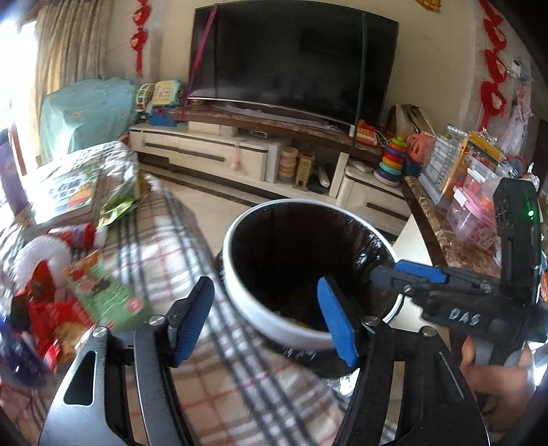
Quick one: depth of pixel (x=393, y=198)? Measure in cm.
89.8 centimeters
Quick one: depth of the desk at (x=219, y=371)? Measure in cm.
13.6 centimeters
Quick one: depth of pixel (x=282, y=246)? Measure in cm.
31.5 centimeters
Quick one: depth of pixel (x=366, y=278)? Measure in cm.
25.8 centimeters
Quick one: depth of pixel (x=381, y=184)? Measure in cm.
90.3 centimeters
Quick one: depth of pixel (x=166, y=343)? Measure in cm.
6.6 centimeters
